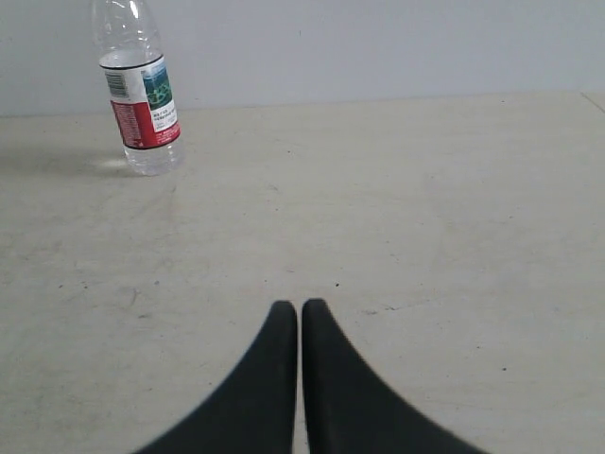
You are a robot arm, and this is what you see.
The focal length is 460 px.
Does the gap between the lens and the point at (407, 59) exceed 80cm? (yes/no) no
